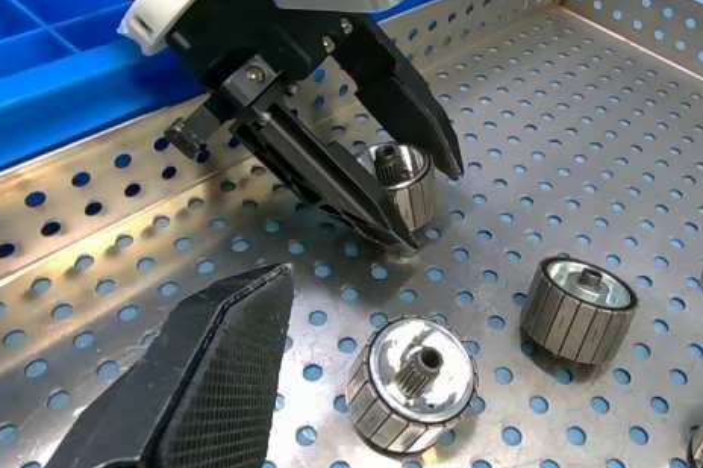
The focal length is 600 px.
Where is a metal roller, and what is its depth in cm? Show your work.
Pixel: (579, 306)
Edge pixels: (529, 293), (625, 329)
Span in the image = √((625 - 529)² + (329 - 293)²) = 103 px
Real span ≈ 3.3 cm
Depth = focal length × real span / span in the image = 600 × 3.3 / 103 = 19.2 cm
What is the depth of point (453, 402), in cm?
17.1
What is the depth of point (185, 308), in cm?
7.8
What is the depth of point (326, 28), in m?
0.188
